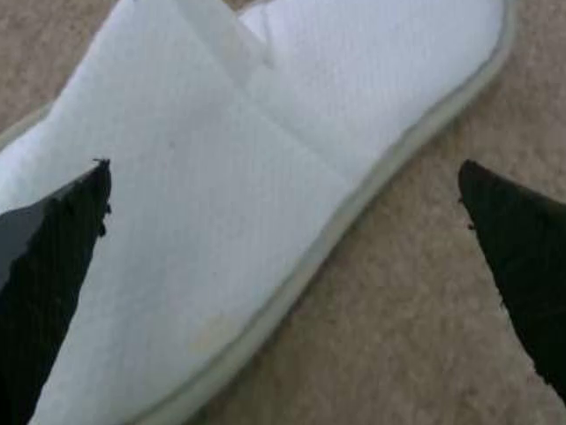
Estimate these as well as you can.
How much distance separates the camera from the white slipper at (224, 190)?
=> 15.2 centimeters
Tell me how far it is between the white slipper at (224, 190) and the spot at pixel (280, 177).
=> 2.2 centimeters
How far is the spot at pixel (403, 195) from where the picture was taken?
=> 18.8 centimeters
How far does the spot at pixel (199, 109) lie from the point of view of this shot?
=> 15.0 centimeters
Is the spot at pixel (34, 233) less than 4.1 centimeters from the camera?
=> no
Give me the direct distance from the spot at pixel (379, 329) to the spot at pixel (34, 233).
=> 12.2 centimeters
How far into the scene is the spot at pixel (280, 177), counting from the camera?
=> 16.1 centimeters
